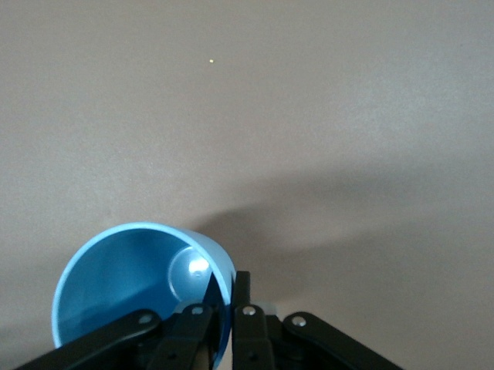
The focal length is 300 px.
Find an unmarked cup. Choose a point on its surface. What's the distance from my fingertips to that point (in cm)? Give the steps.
Where the fingertips would meet: at (230, 301), depth ≈ 16.4 cm
Unmarked cup: at (140, 265), depth ≈ 17.7 cm
Forward = object depth - fingertip depth = 17.7 - 16.4 = 1.3 cm
Right of the fingertips ≈ -5.5 cm
Down from the fingertips ≈ -1.6 cm
Distance = √(forward² + right² + down²) = √(1.3² + (-5.5)² + (-1.6)²) = 5.9 cm
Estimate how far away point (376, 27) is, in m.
0.23
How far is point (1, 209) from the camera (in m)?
0.22
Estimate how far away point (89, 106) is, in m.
0.23
